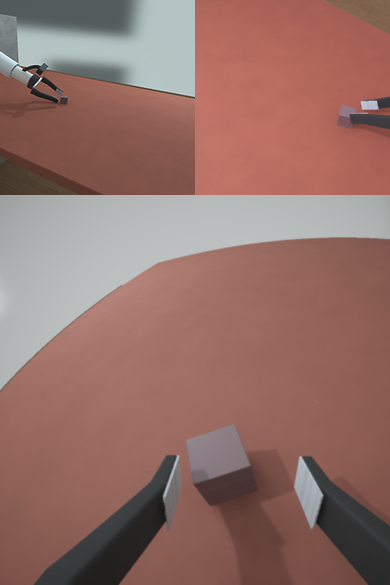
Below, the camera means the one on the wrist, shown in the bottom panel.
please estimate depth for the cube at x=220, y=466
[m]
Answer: ~0.128 m
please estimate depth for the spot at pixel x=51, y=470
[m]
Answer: ~0.212 m
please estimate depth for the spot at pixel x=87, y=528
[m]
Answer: ~0.155 m
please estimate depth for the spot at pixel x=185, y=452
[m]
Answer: ~0.183 m
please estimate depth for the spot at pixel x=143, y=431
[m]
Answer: ~0.213 m
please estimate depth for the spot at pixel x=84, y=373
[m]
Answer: ~0.344 m
